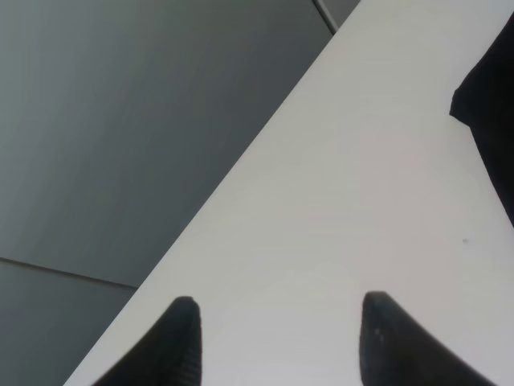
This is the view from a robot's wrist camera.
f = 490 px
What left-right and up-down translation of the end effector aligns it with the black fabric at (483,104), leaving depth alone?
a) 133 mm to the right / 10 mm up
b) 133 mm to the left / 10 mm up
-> a) 133 mm to the right / 10 mm up
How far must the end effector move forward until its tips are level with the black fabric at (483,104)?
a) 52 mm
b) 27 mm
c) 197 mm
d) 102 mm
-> c) 197 mm
